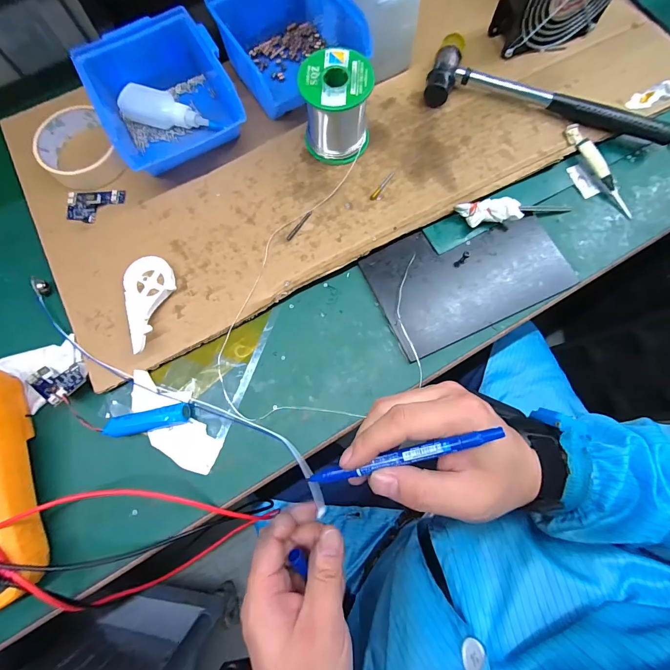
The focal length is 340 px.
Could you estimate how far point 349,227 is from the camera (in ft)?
1.14

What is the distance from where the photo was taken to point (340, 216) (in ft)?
1.15

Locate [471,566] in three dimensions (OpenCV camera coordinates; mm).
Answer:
(103, 175, 258)

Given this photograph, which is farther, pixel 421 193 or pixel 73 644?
pixel 73 644

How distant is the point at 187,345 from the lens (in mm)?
321

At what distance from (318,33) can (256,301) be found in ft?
1.08

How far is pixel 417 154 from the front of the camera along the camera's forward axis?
1.204 feet

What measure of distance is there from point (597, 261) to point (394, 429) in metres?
0.30

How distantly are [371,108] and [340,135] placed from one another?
71 millimetres

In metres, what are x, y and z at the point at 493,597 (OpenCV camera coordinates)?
(0.112, 0.185, 0.241)

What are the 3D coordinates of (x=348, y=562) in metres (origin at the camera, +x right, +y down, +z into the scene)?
(0.017, 0.270, 0.406)

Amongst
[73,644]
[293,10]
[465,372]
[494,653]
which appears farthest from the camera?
[73,644]

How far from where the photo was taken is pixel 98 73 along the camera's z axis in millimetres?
344

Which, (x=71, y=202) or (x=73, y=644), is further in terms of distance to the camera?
(x=73, y=644)

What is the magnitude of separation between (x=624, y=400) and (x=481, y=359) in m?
0.52

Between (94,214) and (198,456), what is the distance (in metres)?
0.27

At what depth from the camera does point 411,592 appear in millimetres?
273

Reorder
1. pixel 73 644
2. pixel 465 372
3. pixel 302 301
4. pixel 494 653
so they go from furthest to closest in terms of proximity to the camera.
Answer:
1. pixel 73 644
2. pixel 465 372
3. pixel 302 301
4. pixel 494 653

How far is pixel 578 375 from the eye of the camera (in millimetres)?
843

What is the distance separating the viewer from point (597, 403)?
0.81 metres

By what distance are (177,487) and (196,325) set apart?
146 millimetres

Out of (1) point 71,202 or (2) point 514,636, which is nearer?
(2) point 514,636

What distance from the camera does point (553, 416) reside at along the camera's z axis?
10.30 inches
